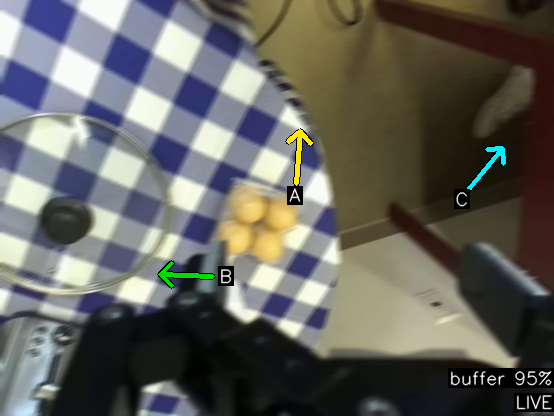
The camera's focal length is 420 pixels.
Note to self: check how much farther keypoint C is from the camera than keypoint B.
39.8 inches
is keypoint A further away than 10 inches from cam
yes
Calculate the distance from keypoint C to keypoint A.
52.2 inches
